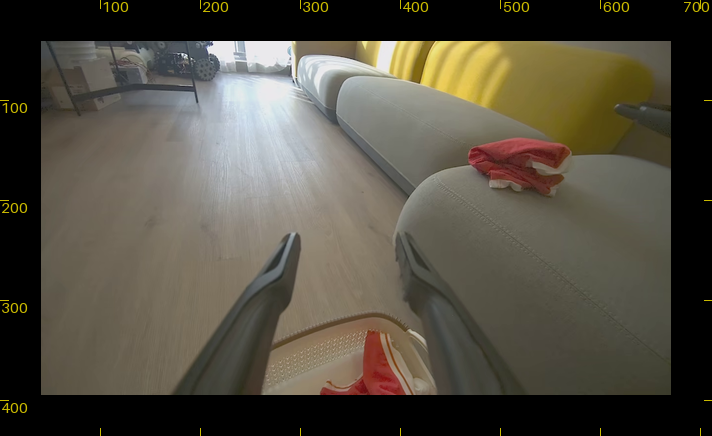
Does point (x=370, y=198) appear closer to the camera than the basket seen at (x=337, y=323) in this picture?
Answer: no
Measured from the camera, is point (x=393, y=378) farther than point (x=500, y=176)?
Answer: no
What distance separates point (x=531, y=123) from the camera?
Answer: roughly 103.0 cm
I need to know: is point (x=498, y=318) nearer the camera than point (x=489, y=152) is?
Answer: yes
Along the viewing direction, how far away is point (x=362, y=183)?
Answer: roughly 114.7 cm
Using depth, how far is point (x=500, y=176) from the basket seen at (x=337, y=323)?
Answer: roughly 41.1 cm
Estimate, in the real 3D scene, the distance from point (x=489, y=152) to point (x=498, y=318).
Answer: roughly 31.6 cm
